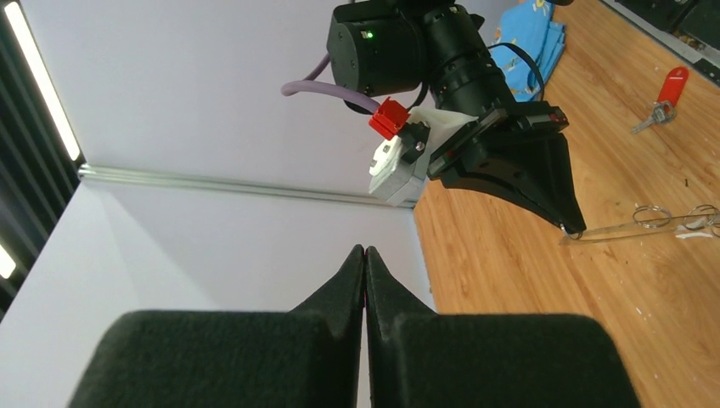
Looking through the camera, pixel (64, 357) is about 72.0 cm away.
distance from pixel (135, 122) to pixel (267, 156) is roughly 32.8 cm
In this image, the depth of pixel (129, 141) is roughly 94.3 cm.
